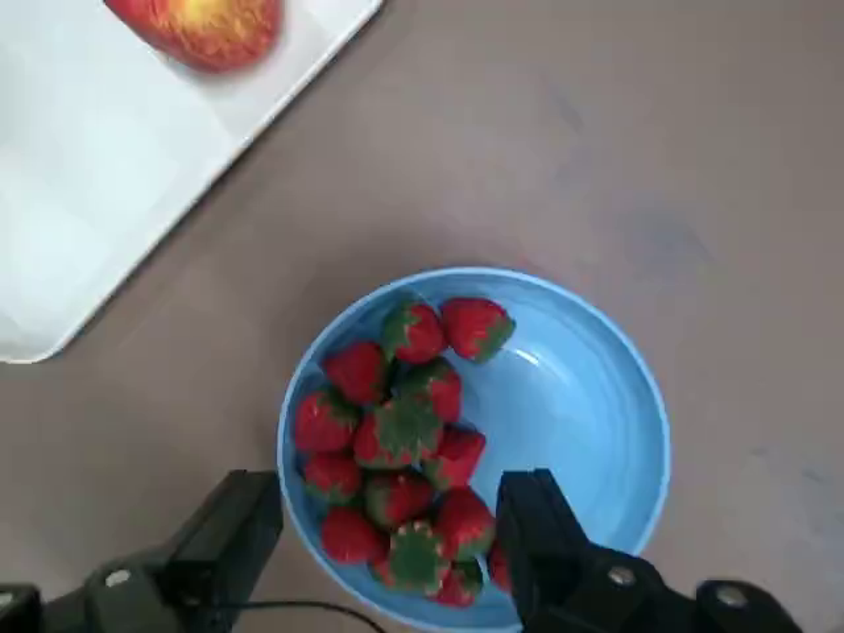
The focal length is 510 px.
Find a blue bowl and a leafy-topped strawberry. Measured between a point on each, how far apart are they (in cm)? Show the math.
Blue bowl: at (567, 401), depth ≈ 27.1 cm
Leafy-topped strawberry: at (412, 332), depth ≈ 23.8 cm
Offset in the image plane ≈ 9.0 cm
Depth offset = 27.1 − 23.8 = 3.3 cm
Total distance = √(offset in the image plane² + depth offset²) = √(9.0² + 3.3²) = 9.6 cm
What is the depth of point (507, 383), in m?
0.271
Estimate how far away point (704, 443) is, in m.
0.276
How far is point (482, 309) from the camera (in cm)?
24.3
